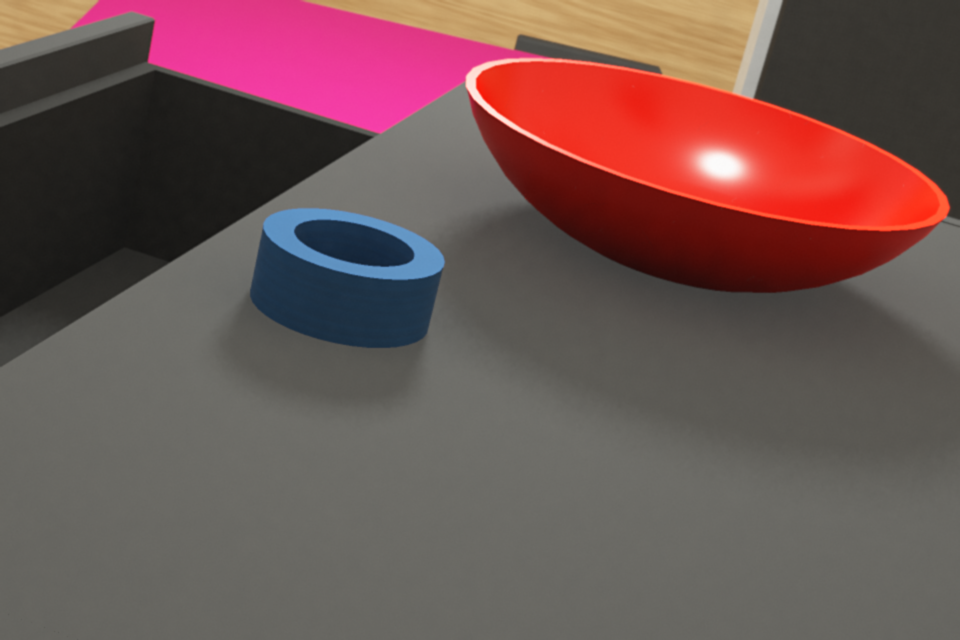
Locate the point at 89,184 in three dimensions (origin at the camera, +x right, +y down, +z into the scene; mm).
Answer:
(-162, -56, 733)

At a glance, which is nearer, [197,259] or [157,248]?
[197,259]

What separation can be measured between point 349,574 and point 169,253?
466 mm

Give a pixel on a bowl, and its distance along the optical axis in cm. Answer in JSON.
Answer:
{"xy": [701, 163], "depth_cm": 63.9}

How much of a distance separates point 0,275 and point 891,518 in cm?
38.5

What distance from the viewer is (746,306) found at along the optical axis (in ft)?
1.80

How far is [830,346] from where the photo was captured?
533mm

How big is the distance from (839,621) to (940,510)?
0.08 metres

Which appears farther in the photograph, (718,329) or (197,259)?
(718,329)

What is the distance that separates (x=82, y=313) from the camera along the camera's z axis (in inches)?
28.04

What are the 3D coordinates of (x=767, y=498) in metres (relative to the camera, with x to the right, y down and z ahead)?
(0.068, 0.042, 0.419)

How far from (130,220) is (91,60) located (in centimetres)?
9.2

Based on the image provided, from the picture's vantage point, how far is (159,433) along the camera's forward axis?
0.38m

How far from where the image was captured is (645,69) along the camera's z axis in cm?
272.4

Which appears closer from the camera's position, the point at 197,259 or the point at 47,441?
the point at 47,441

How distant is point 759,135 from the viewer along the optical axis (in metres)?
0.64

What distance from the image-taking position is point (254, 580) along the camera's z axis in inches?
12.99

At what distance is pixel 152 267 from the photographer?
0.78m
